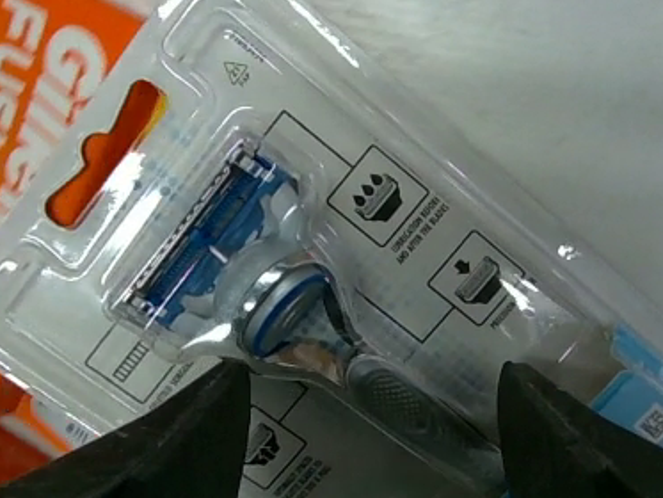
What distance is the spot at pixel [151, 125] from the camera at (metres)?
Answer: 0.15 metres.
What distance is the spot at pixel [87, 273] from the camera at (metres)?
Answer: 0.15 metres.
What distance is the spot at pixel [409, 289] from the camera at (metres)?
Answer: 0.15 metres.
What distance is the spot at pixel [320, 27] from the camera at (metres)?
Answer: 0.15 metres.
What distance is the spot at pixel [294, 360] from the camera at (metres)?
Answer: 0.15 metres.
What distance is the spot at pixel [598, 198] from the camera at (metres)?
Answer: 0.16 metres.
